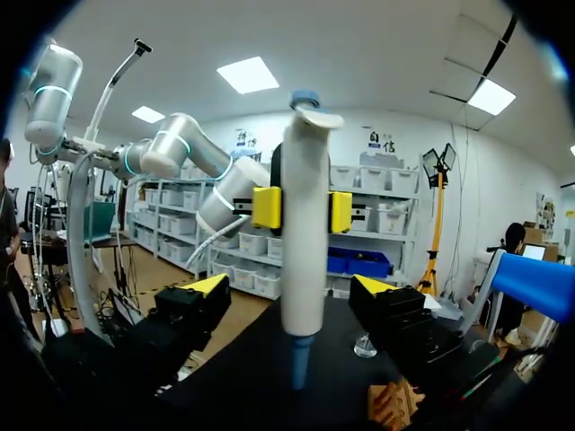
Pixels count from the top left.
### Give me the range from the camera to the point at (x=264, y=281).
Around 1.931 m

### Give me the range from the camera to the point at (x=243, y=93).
Around 2.288 m

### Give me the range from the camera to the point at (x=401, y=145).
Around 2.096 m

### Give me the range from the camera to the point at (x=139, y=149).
Around 0.436 m

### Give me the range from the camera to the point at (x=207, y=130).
Around 3.117 m

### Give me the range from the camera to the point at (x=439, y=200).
Around 1.415 m

